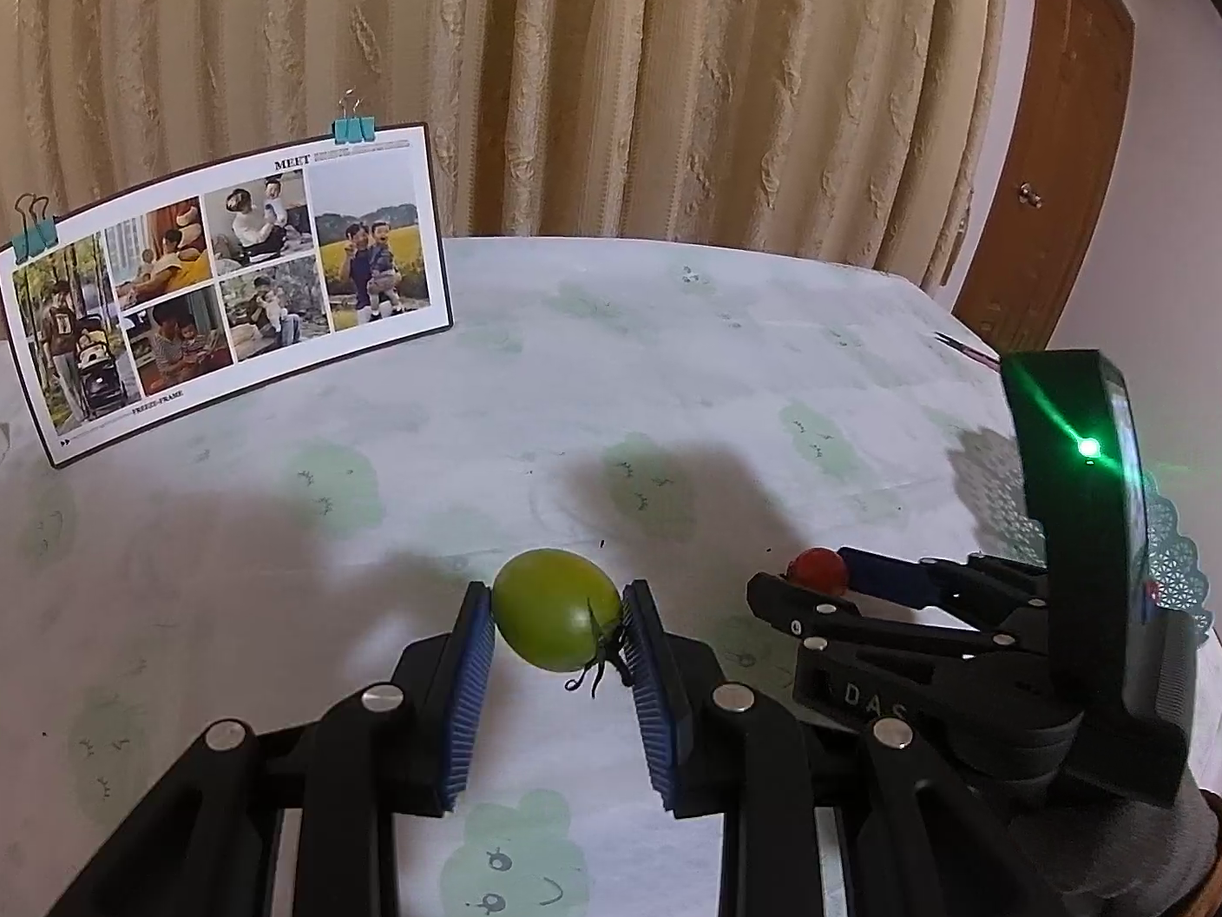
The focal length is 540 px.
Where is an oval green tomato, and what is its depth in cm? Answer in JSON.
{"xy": [557, 619], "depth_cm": 10.7}
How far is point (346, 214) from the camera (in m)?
0.29
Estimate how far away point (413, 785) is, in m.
0.06
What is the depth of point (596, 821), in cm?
14.5
